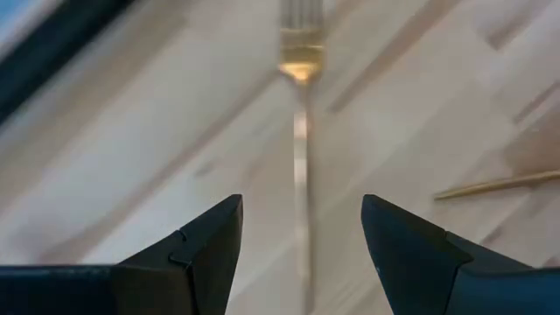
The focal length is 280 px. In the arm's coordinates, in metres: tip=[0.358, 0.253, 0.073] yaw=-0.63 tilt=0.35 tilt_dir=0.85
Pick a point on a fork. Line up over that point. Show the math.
Fork: pixel (301, 157)
Going straight down, the gripper lands at: (293, 188)
Gap right in the image ~ 0.005 m
Gap up in the image ~ 0.021 m
Image right, in the arm's axes = (cos(yaw), sin(yaw)) = (cos(-0.63), sin(-0.63)) = (0.808, -0.589)
Image up, in the arm's axes = (-sin(yaw), cos(yaw)) = (0.589, 0.808)
Move = gap right * image right + gap up * image up = 0.005 * (0.808, -0.589) + 0.021 * (0.589, 0.808) = (0.016, 0.014) m
Goal = tip + move = (0.358, 0.253) + (0.016, 0.014) = (0.374, 0.267) m
Distance to move = sqrt(0.016**2 + 0.014**2) = 0.021 m
Lined up to begin with (within 0.02 m)? 0.021 >= 0.02, so no
